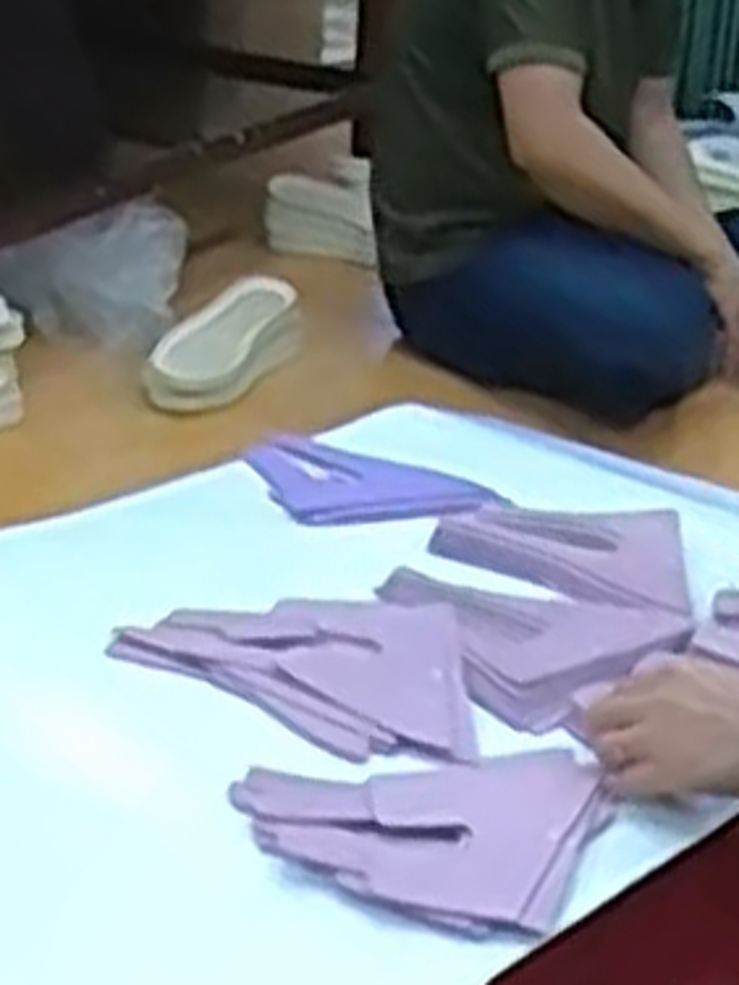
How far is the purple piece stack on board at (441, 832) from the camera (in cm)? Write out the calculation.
Edges: (253, 836), (607, 816)
Actual size: about 18.4 cm
Apparent size = sqrt((607 - 253)^2 + (836 - 816)^2) = 355 px
Focal length: about 1800 px
Distance = focal length * actual size / apparent size = 1800 * 18.4 / 355 = 93.3 cm
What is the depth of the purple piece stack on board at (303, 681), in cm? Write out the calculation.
Edges: (106, 651), (460, 651)
Actual size: about 21.2 cm
Apparent size = 460 - 106 = 354 px
Distance = focal length * actual size / apparent size = 1800 * 21.2 / 354 = 107.8 cm
